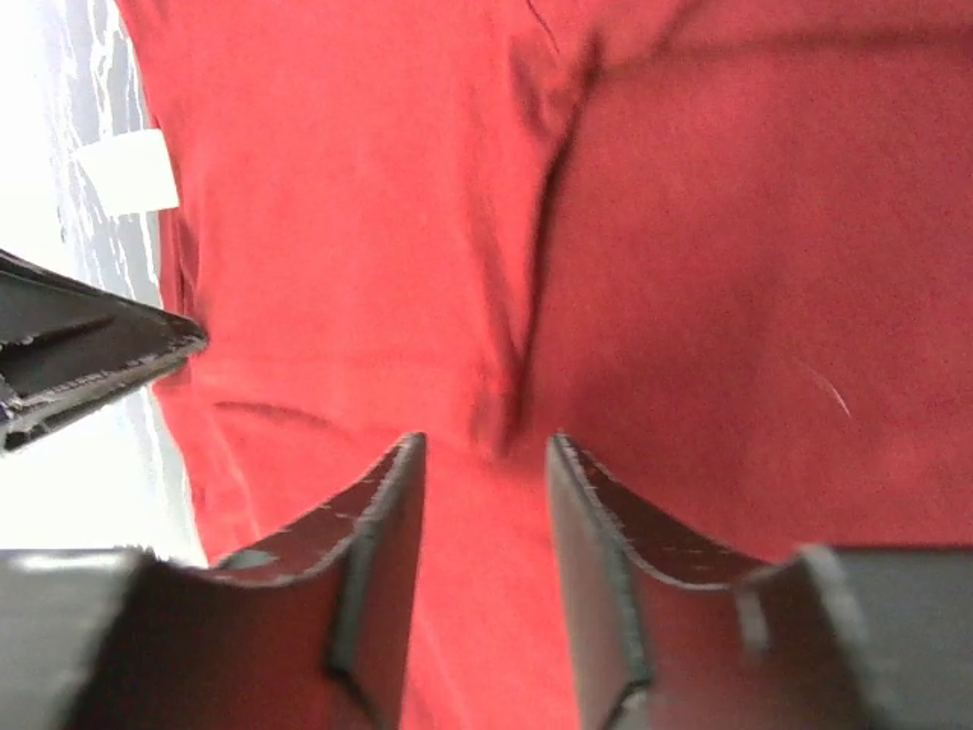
For the white label at (126, 166) to get to the maroon t-shirt at (663, 231), it must be dragged across the image to the right.
toward the maroon t-shirt at (663, 231), the camera-relative depth direction for the white label at (126, 166): closer
